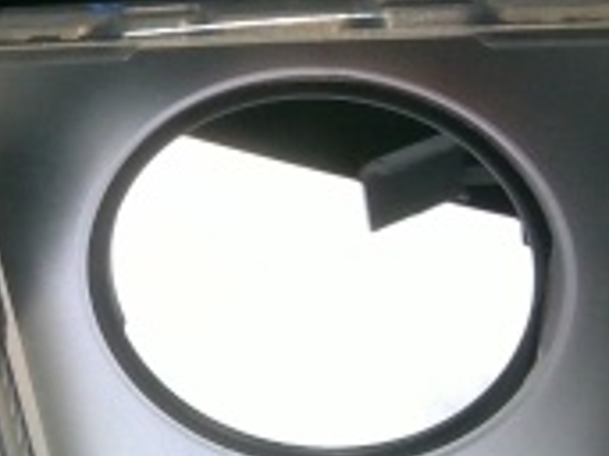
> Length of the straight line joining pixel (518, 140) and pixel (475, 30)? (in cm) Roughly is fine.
1
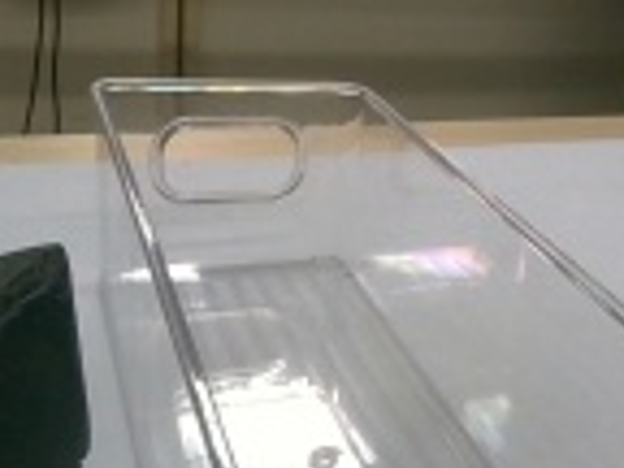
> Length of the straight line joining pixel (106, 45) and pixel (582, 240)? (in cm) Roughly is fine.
122
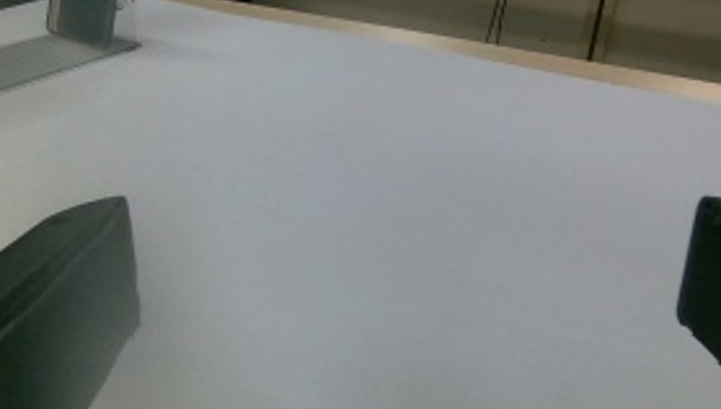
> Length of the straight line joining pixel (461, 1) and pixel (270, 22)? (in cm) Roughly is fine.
111
